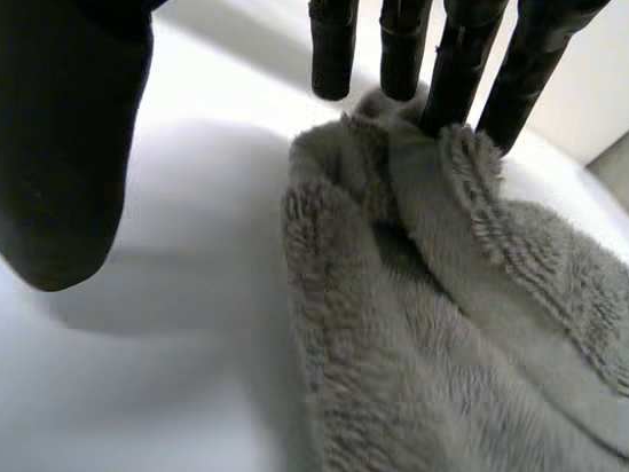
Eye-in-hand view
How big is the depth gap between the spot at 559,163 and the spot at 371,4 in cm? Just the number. 11.3
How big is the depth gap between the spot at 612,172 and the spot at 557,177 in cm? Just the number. 15.7
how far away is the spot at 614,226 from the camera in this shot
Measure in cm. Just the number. 55.9
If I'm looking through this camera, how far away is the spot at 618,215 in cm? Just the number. 61.7
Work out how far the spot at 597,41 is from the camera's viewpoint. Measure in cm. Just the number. 58.4
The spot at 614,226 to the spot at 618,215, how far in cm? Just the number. 7.4
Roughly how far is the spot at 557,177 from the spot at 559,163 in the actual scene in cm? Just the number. 8.8
